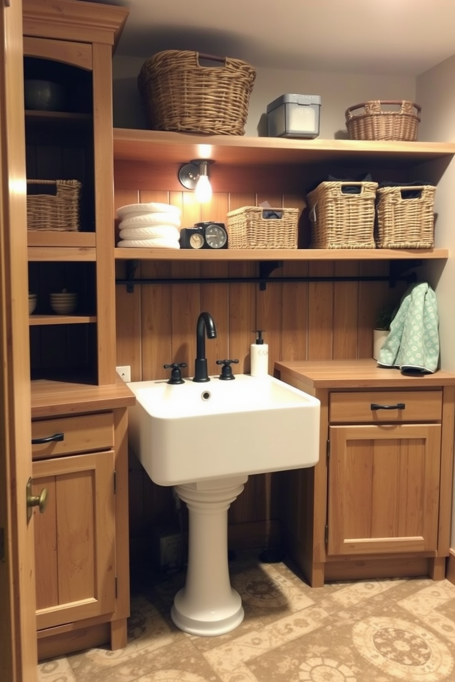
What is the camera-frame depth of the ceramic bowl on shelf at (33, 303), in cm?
214.8
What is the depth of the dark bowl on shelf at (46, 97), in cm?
204.7
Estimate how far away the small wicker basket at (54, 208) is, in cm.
202.1
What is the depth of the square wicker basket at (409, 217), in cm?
238.1
